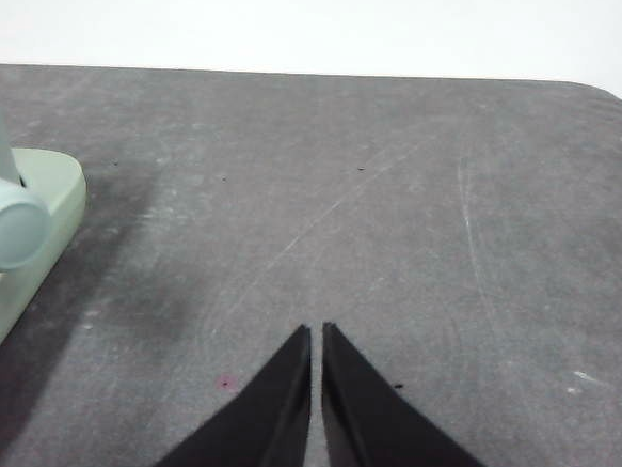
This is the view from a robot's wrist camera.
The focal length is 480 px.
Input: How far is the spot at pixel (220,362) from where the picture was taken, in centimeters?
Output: approx. 26cm
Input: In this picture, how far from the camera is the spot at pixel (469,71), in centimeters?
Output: approx. 67cm
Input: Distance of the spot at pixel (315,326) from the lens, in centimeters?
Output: approx. 28cm
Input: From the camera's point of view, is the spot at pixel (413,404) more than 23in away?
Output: no
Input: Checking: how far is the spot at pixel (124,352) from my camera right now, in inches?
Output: approx. 10in
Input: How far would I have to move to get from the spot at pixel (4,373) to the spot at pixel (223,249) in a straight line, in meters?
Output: approx. 0.14m
